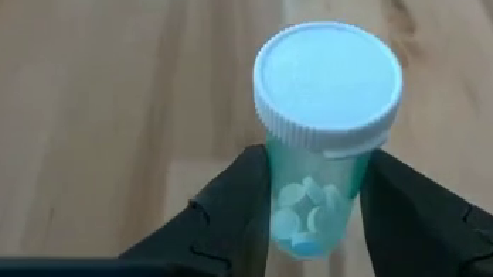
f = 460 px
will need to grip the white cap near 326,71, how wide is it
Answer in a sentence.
The width across the white cap near 326,71 works out to 2.5 cm.
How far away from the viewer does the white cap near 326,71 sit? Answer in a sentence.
In this image, the depth of the white cap near 326,71 is roughly 8.1 cm.
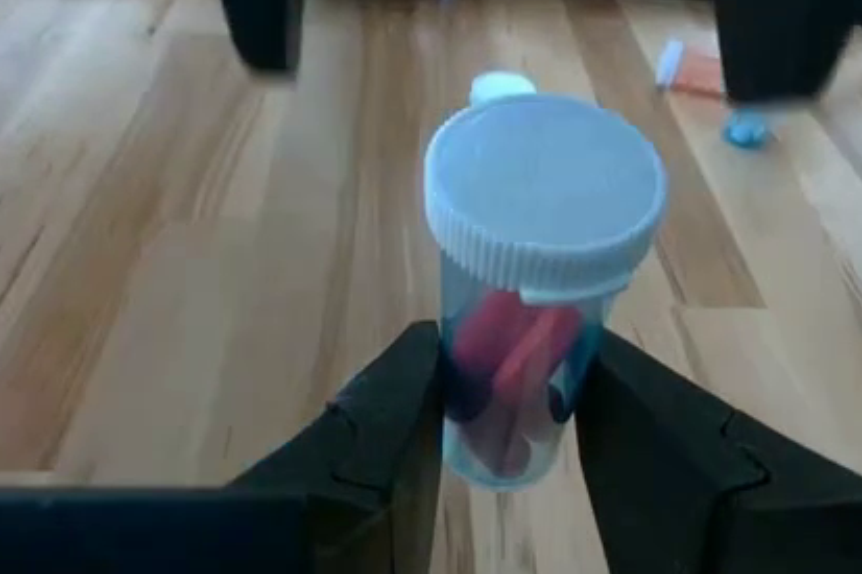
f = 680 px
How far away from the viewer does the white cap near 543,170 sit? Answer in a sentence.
In this image, the depth of the white cap near 543,170 is roughly 7.2 cm.
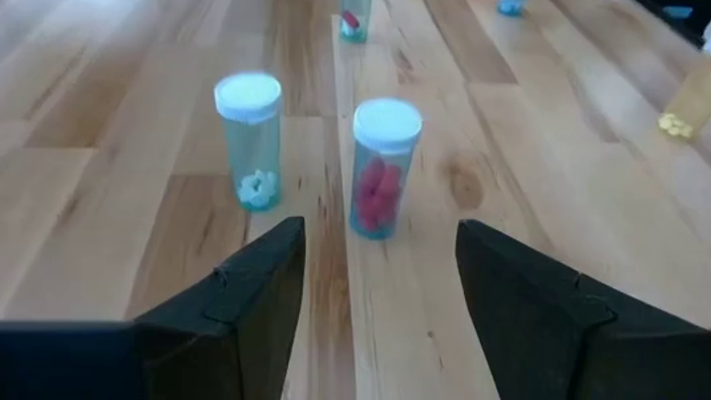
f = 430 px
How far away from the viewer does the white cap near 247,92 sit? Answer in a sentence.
In this image, the depth of the white cap near 247,92 is roughly 17.0 cm.
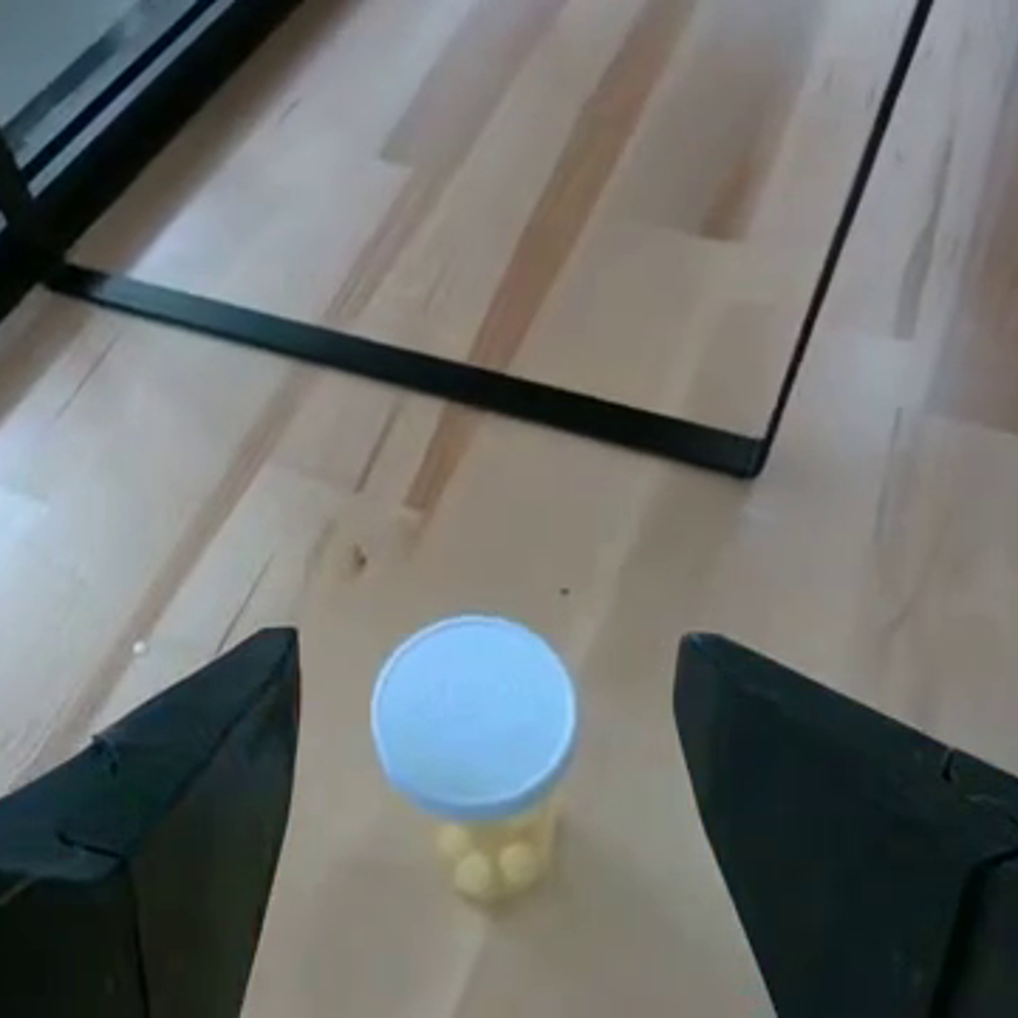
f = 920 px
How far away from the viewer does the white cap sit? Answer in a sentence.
In this image, the depth of the white cap is roughly 11.5 cm.
